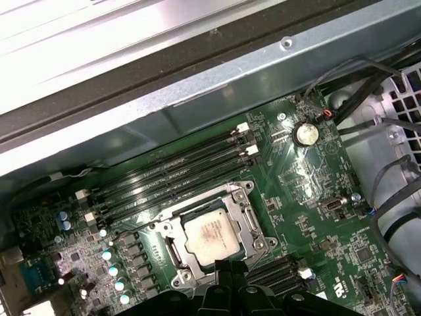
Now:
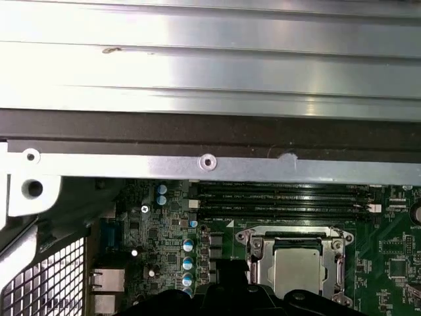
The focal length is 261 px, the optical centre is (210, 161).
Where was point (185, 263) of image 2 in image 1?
[110, 270]
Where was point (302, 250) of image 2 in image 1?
[208, 214]
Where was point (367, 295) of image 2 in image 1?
[288, 228]
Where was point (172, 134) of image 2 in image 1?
moved
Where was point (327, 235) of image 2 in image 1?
[228, 191]
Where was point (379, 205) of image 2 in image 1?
[255, 146]
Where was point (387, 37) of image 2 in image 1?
out of view
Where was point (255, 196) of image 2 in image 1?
[149, 185]
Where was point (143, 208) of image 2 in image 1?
[56, 238]
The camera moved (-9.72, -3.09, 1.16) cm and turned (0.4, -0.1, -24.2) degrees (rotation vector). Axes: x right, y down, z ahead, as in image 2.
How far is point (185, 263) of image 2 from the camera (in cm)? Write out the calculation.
In image 1: (110, 270)
Lens distortion: small
Without the rotation = (110, 270) rotated by (-0.4, 0.1, 24.2) degrees = (74, 221)
Parallax in x = 74 − 185 = -111 px
Pixels from centre = 74 − 210 = -136 px
Depth = (focal length × move right − pixels from centre × move ahead) / parallax = (261 × (-9.72) − (-136) × 1.16) / (-111) = (-2536.92 − (-157.76)) / (-111) = -2379.16 / (-111) = 21.4 cm
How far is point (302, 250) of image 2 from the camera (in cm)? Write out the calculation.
In image 1: (208, 214)
Lens distortion: small
Without the rotation = (208, 214) rotated by (-0.4, 0.1, 24.2) degrees = (186, 210)
Parallax in x = 186 − 302 = -116 px
Pixels from centre = 186 − 210 = -24 px
Depth = (focal length × move right − pixels from centre × move ahead) / parallax = (261 × (-9.72) − (-24) × 1.16) / (-116) = (-2536.92 − (-27.84)) / (-116) = -2509.08 / (-116) = 21.6 cm
